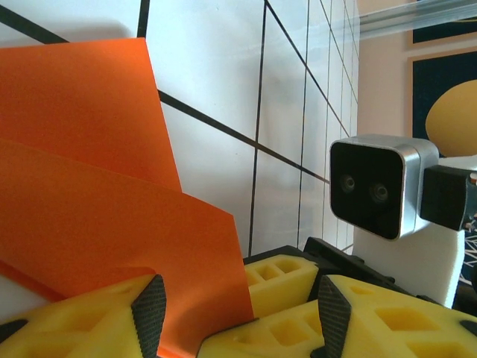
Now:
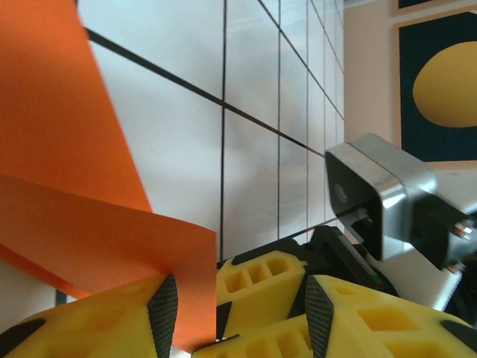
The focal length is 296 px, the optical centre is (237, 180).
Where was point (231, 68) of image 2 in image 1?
[264, 110]
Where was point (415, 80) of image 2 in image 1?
[428, 113]
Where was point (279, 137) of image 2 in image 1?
[301, 172]
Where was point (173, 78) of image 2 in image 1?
[217, 125]
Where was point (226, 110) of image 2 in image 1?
[258, 150]
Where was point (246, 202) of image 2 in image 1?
[270, 237]
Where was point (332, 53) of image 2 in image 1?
[348, 84]
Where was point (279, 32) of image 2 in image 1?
[305, 70]
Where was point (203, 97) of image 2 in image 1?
[240, 139]
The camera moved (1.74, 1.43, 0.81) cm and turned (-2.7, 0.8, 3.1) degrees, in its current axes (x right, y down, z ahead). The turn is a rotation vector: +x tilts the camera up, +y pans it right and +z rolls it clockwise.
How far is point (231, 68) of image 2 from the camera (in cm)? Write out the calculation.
Same point in image 1: (264, 110)
Lens distortion: small
With the camera's turn undone = (264, 110) rotated by (2.7, -0.8, -3.1) degrees = (256, 94)
Parallax in y = 94 - 68 = 26 px
Pixels from centre = 94 - 180 = -86 px
Depth = (focal length * move down - pixels from centre * move ahead) / parallax = (296 * 1.43 - (-86) * 0.81) / 26 = (423.28 - (-69.66)) / 26 = 492.94 / 26 = 19.0 cm
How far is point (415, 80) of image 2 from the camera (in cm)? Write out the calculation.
Same point in image 1: (428, 113)
Lens distortion: small
With the camera's turn undone = (428, 113) rotated by (2.7, -0.8, -3.1) degrees = (420, 89)
Parallax in y = 89 - 80 = 9 px, too small to triangulate
Depth by eye ≈ 64.1 cm
